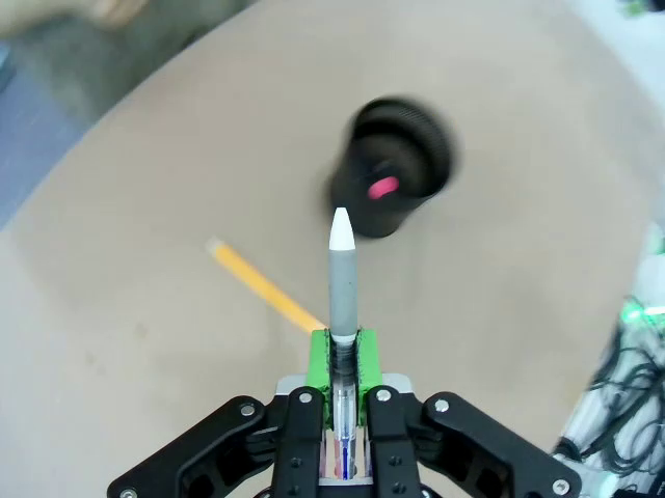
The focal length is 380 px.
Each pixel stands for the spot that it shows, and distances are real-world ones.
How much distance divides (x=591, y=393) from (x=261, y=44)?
0.712 m

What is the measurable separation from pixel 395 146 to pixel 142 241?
230 millimetres

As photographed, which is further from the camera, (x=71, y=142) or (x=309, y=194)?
(x=71, y=142)

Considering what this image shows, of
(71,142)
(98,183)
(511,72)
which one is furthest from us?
(71,142)

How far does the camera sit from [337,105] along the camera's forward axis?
364 millimetres

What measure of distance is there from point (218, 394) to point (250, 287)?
0.095 m

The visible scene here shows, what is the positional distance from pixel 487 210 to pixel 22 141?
1720 mm

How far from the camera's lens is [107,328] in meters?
0.285

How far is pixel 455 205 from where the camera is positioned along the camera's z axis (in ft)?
1.190

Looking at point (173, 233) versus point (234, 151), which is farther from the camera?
point (234, 151)

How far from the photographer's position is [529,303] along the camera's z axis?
35.5 cm

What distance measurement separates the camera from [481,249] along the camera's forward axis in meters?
0.358

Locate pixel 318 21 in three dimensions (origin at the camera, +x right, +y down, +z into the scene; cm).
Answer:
(-1.5, -27.2, 38.6)

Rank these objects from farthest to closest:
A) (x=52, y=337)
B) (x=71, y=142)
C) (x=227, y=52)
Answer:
1. (x=71, y=142)
2. (x=227, y=52)
3. (x=52, y=337)

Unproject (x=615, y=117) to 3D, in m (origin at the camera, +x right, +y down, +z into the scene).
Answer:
(0.459, -0.219, 0.456)

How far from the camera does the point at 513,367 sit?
0.337 m

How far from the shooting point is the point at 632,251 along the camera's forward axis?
402mm

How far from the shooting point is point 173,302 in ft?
0.986

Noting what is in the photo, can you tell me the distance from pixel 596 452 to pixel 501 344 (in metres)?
0.387

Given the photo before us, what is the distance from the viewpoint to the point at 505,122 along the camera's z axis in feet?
1.310

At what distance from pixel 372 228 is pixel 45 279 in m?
0.306

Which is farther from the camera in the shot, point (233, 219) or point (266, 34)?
point (266, 34)

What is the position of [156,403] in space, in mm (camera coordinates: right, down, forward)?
(-148, 127, 278)
